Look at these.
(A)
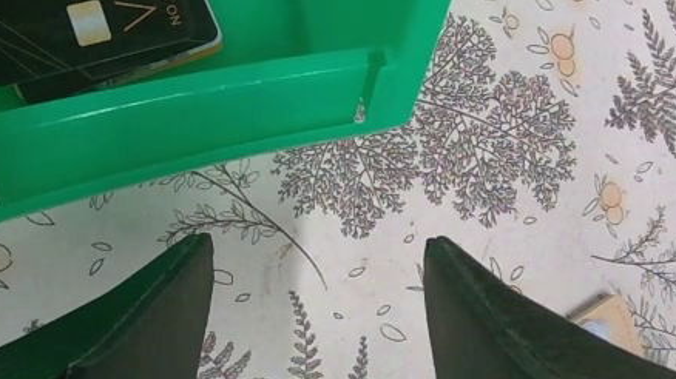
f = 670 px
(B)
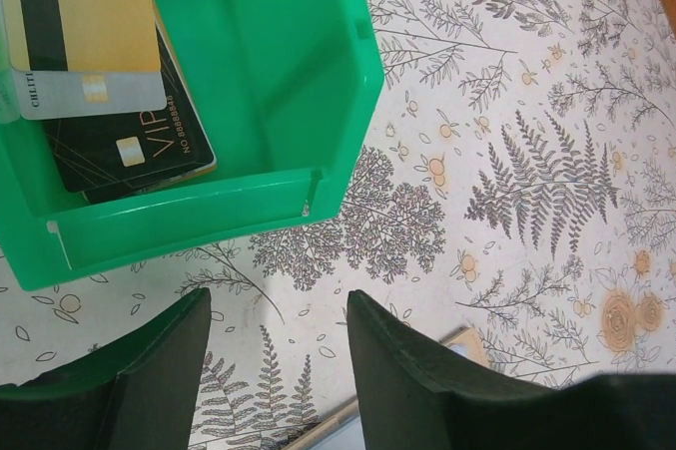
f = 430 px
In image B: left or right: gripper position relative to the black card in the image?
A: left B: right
B
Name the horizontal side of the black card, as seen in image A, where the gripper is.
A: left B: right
B
